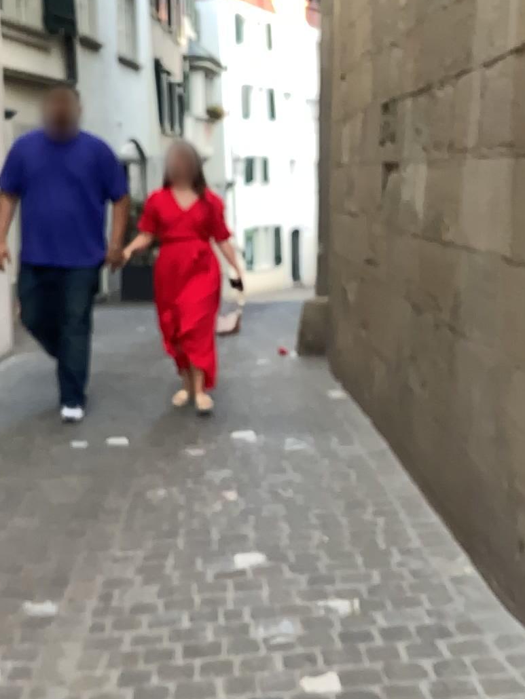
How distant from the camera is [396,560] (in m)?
3.59

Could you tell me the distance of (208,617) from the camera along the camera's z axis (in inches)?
125

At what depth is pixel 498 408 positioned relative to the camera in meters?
3.33

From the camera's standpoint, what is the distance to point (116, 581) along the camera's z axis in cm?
349

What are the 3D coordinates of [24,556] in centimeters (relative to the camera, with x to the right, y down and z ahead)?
(-80, 70, 374)

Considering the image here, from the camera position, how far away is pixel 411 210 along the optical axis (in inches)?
183

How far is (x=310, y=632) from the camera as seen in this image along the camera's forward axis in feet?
10.00

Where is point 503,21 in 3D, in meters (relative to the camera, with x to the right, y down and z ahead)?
(0.71, -0.97, 3.22)

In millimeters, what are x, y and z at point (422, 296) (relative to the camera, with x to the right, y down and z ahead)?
(638, -215, 4414)

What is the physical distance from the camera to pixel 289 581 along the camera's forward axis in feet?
11.3

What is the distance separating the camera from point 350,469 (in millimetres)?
4834

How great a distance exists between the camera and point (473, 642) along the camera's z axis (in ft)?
9.63
